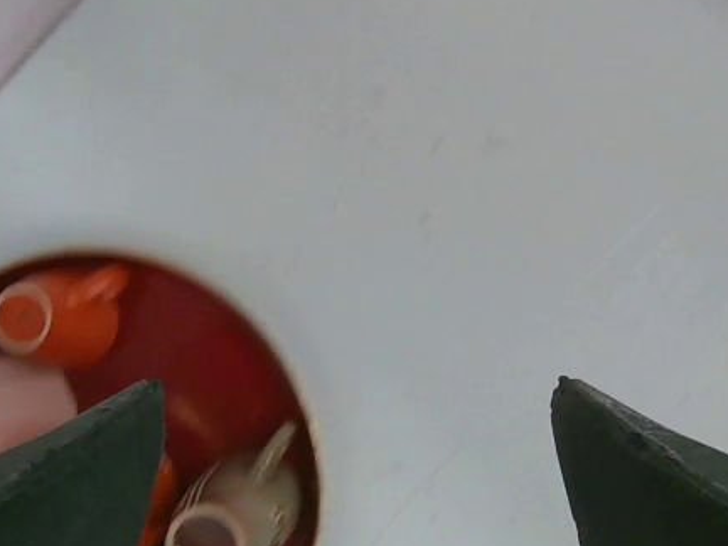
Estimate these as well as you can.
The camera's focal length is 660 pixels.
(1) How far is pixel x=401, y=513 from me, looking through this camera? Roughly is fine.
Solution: 0.40 meters
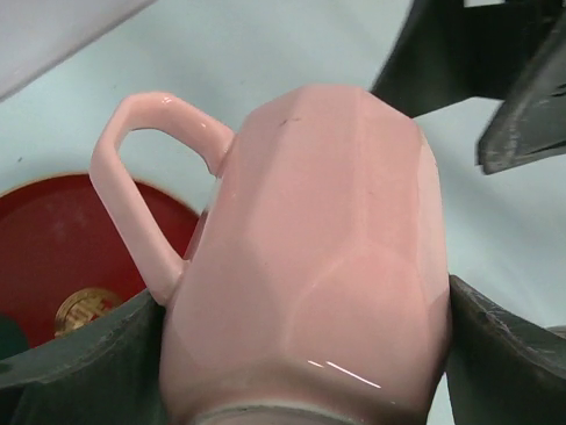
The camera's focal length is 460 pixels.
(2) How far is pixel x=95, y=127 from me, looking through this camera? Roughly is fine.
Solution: 0.51 meters
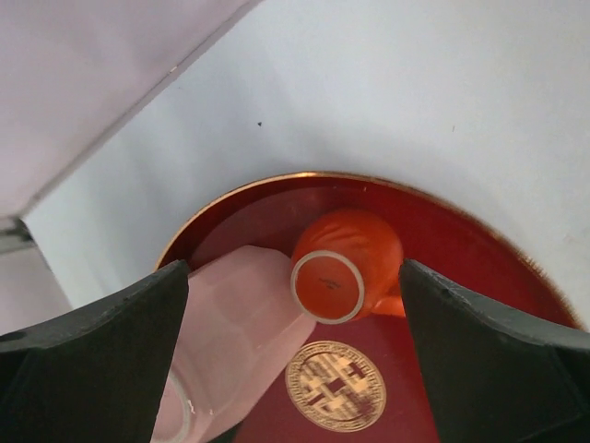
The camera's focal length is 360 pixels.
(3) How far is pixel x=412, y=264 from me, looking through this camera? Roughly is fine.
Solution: 0.14 meters
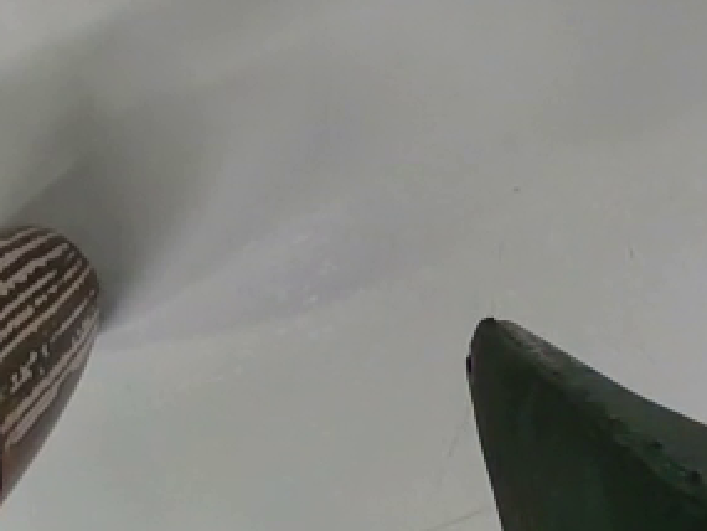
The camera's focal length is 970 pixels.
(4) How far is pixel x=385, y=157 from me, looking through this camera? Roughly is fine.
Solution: 0.26 meters
